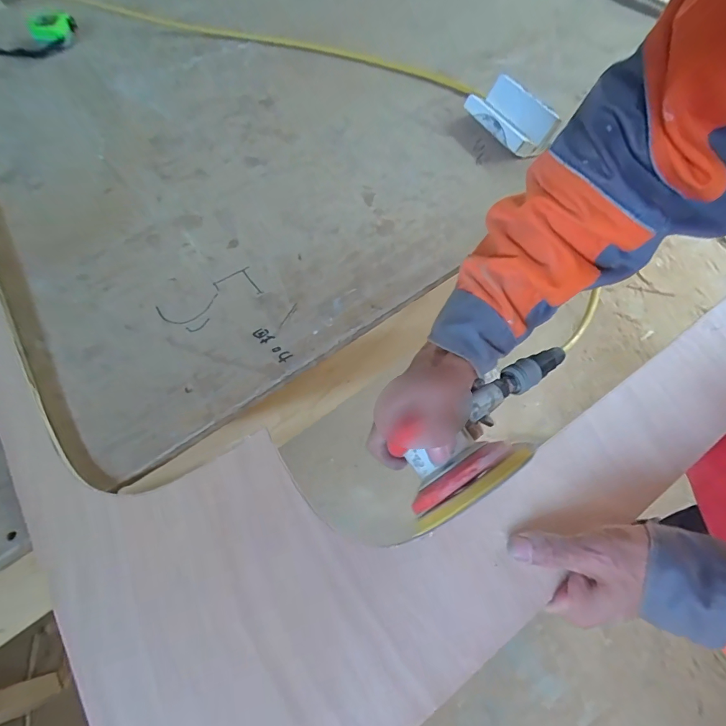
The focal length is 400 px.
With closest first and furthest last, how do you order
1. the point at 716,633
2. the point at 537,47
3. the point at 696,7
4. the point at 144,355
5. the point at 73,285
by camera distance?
1. the point at 696,7
2. the point at 716,633
3. the point at 144,355
4. the point at 73,285
5. the point at 537,47

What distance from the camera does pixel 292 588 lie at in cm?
29.9

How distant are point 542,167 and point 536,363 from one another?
0.553 feet

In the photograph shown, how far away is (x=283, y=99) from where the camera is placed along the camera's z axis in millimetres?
652

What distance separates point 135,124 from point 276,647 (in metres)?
0.666

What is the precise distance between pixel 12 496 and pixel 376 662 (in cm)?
32.6

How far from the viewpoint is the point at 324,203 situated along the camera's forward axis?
1.713ft

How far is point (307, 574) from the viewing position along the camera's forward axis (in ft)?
0.996

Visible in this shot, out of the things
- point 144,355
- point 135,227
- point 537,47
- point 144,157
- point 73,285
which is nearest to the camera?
point 144,355

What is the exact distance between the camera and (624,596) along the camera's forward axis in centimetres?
27.7

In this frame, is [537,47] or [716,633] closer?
[716,633]

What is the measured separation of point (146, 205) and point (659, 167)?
1.749 ft

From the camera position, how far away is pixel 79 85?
657 mm

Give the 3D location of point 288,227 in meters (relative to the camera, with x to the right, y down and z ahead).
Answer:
(-0.093, -0.167, 0.493)

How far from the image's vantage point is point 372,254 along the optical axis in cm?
46.6

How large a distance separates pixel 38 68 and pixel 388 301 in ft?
2.515

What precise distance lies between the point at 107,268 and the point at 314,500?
0.837 meters

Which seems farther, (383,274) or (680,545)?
(383,274)

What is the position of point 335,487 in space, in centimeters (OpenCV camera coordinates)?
(-8.1, 36.4, 115.2)

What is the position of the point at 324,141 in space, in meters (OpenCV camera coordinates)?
(-0.056, -0.321, 0.579)

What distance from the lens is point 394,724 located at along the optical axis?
0.262 metres

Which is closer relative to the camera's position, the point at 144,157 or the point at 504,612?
the point at 504,612

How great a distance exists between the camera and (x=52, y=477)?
0.333 meters
